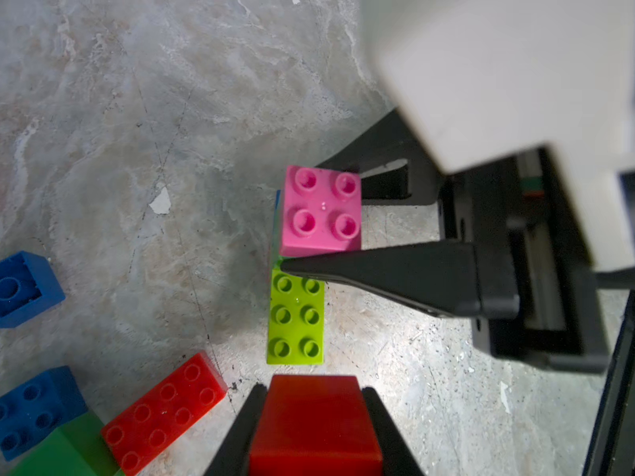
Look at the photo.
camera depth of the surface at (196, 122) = 22.8 centimeters
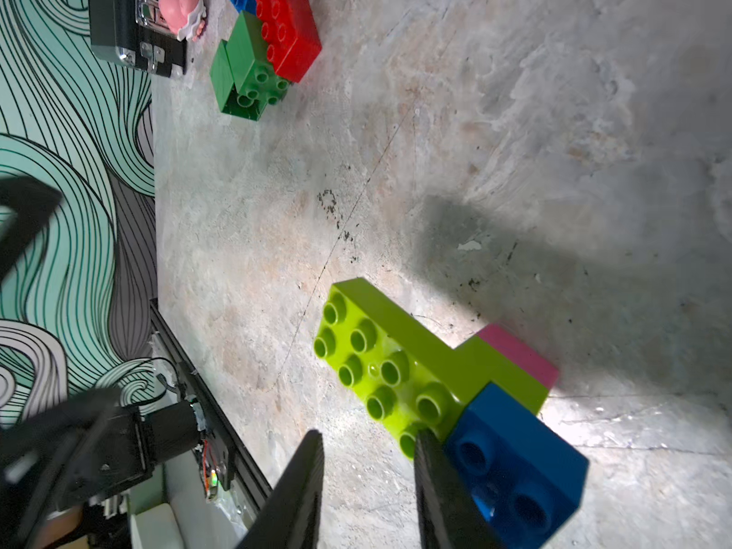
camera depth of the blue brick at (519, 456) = 7.5 centimeters
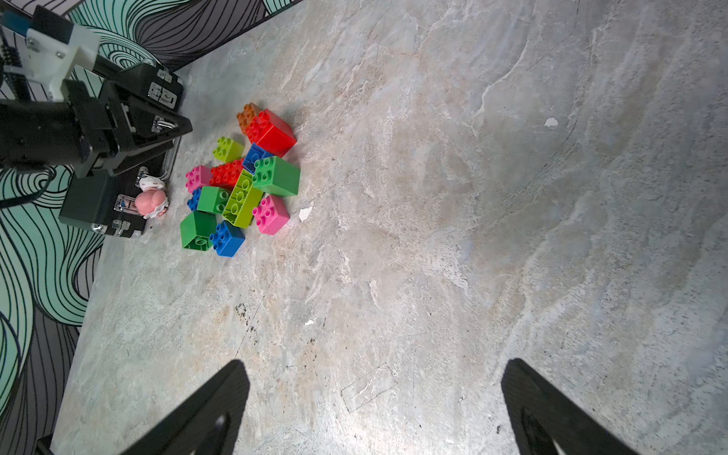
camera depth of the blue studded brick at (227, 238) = 33.9 centimeters
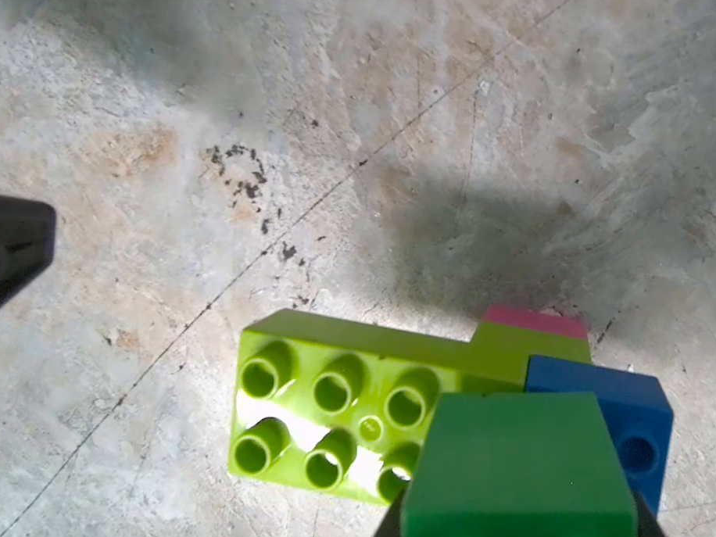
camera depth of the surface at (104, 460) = 21.6 centimeters
